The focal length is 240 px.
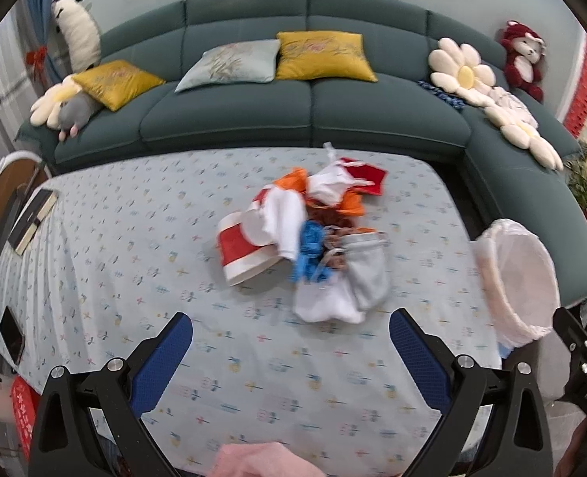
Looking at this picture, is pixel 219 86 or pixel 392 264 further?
pixel 219 86

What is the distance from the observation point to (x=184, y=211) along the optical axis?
1.313 ft

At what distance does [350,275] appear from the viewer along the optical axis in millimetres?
281

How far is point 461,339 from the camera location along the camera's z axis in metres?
0.268

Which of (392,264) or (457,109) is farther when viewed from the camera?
(457,109)

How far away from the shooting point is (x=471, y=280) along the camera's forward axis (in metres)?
0.320

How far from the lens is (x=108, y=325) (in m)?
0.271

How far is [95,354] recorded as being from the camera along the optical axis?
241 mm

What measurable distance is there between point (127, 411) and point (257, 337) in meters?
0.248

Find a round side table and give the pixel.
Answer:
[12,182]

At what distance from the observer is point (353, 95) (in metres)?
0.785

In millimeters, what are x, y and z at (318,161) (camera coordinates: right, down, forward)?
(51, -158, 478)

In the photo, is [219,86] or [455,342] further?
[219,86]

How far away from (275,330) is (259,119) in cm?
74.8

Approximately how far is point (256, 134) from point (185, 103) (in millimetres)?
336

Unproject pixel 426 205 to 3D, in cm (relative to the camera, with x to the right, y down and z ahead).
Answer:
(25.4, -6.3, 41.1)

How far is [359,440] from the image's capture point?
0.664 ft

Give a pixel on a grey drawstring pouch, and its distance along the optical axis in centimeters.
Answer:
[367, 269], 28.9 centimeters

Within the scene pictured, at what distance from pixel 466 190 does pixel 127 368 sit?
1406mm
